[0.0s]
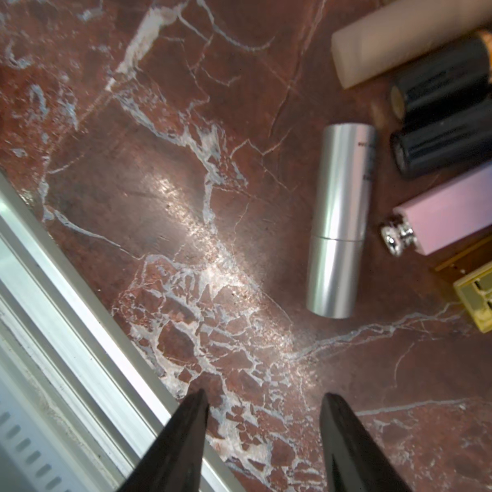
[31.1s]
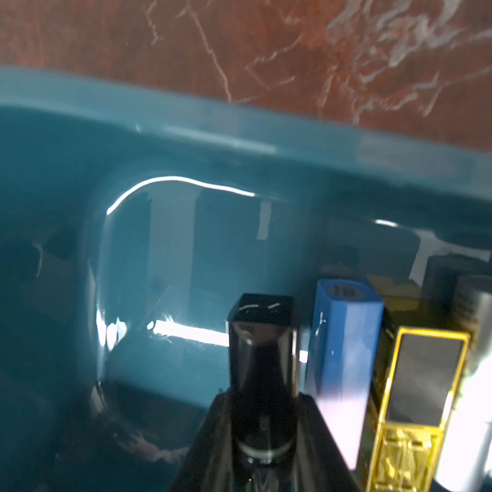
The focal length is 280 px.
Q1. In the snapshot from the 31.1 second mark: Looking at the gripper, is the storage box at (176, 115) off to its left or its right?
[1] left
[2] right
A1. 1

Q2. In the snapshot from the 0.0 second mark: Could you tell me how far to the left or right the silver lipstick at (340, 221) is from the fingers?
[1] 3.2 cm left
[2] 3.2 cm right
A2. 2

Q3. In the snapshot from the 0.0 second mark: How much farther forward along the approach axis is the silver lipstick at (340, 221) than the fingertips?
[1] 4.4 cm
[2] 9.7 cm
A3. 1

